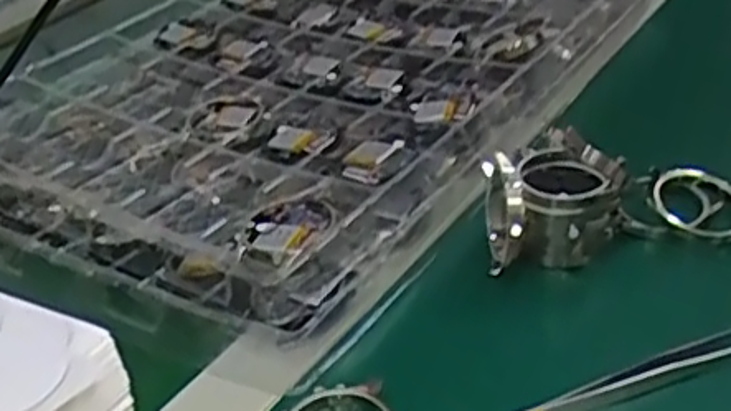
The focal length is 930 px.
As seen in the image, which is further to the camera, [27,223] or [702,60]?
[702,60]

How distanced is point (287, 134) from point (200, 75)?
0.379ft

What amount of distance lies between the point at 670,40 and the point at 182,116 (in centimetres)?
37.0

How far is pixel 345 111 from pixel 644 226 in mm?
189

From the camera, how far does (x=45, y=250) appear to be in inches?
18.74

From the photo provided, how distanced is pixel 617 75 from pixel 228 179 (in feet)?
1.241

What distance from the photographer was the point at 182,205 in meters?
0.495

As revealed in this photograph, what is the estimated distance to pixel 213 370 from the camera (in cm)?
40.9

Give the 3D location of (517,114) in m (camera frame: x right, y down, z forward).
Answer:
(0.090, -0.054, 0.544)

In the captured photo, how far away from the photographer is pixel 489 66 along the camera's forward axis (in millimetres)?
542

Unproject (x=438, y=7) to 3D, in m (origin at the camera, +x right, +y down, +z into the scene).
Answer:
(0.050, -0.136, 0.629)

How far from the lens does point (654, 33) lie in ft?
2.242

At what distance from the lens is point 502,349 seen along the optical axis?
0.444 meters

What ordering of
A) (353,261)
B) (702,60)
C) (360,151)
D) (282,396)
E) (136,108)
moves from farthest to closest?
(702,60), (136,108), (360,151), (353,261), (282,396)

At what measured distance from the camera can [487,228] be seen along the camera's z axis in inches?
17.84

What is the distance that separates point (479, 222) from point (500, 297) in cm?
4.0

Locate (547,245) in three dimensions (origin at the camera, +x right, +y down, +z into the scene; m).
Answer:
(0.085, 0.019, 0.431)

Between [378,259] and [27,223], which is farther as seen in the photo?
[27,223]

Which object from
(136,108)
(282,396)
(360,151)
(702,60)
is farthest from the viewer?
(702,60)

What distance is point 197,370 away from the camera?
41.6 cm

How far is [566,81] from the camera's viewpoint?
0.559 meters

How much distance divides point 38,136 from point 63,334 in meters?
0.221

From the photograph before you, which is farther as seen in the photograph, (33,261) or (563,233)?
(33,261)
